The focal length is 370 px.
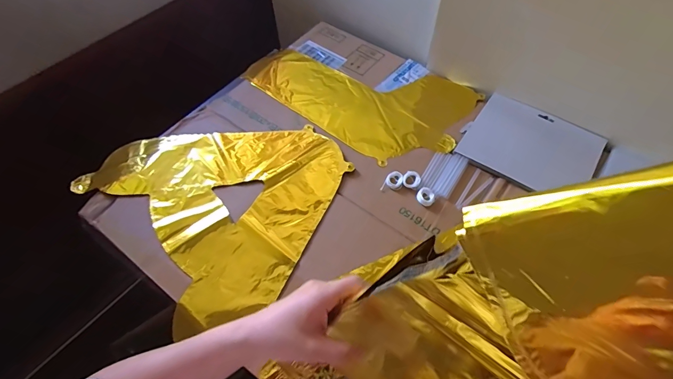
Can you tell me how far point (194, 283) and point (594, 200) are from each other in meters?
0.46

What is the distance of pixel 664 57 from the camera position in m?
0.53

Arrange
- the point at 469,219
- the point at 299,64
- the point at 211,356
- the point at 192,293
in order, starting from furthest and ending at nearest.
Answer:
the point at 299,64 → the point at 192,293 → the point at 211,356 → the point at 469,219

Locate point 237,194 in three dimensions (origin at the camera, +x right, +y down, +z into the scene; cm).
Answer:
(-14.8, 0.7, 56.2)

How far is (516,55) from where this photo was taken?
64.4 centimetres

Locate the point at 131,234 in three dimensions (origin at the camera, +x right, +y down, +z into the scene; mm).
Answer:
(-292, 64, 538)

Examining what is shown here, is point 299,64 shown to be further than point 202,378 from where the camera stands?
Yes

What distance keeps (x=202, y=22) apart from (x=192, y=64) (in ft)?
0.40

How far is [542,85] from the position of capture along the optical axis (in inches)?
25.38

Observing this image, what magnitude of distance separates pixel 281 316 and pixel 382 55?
1.851ft

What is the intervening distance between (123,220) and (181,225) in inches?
3.69

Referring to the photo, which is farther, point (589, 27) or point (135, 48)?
point (135, 48)

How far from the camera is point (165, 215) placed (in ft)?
1.82

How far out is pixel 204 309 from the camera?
1.591 ft

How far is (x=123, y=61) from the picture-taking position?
91.5cm

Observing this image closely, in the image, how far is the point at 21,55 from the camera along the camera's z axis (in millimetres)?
836

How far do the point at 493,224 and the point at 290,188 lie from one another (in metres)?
0.40

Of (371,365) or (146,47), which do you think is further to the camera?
(146,47)

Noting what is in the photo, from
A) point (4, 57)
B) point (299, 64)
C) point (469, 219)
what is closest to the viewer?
point (469, 219)

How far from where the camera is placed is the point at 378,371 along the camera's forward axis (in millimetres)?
401

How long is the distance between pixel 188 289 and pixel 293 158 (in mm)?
237

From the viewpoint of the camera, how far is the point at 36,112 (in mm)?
828

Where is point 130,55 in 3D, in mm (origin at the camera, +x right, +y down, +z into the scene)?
(-496, -323, 914)
